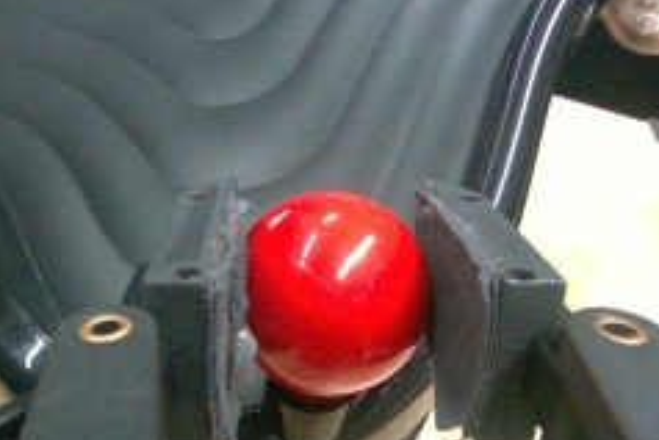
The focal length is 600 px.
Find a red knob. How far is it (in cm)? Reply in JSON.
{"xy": [336, 289], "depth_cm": 9.0}
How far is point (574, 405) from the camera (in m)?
0.07
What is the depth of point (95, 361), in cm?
6.8
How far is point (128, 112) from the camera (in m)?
0.20
